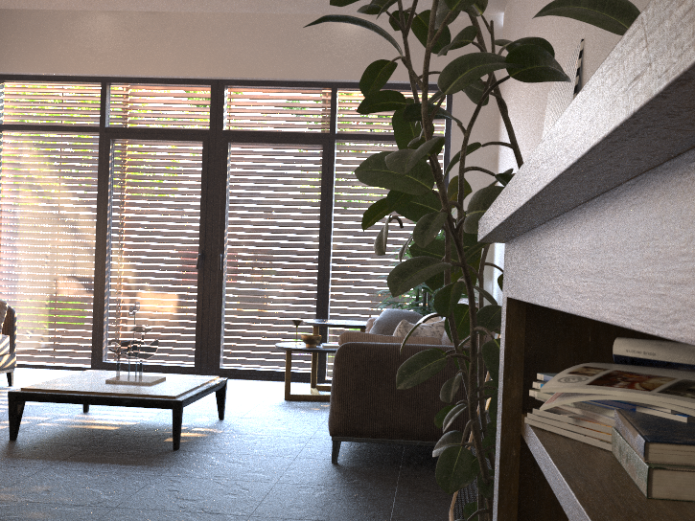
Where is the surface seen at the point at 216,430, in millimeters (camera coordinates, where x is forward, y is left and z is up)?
(5573, 864, -1121)

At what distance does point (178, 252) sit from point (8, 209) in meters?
1.80

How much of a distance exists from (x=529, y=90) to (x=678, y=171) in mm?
5062

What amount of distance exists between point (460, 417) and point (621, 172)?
4.24m

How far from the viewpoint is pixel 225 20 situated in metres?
8.25

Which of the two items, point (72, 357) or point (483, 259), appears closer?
point (483, 259)

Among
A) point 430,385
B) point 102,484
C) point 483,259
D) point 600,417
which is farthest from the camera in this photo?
point 430,385

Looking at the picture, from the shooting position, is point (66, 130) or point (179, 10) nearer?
point (179, 10)

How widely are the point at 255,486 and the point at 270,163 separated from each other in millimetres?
4690

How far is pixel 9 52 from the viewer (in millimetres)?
8470

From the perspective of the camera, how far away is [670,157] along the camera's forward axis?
438mm

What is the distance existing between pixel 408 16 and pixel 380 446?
11.0ft

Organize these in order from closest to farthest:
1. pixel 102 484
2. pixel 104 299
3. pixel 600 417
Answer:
pixel 600 417, pixel 102 484, pixel 104 299

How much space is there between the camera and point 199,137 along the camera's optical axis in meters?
8.36

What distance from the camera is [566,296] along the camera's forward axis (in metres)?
0.77

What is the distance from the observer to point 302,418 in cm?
617

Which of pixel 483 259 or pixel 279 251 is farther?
pixel 279 251

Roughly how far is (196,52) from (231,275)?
2176 millimetres

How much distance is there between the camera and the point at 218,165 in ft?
27.4

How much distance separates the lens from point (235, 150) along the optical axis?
8400 mm

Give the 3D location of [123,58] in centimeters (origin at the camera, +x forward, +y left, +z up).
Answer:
(836, 217, 195)

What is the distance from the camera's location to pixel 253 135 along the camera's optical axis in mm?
8324

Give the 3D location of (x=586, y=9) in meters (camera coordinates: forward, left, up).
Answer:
(1.43, -0.40, 0.42)
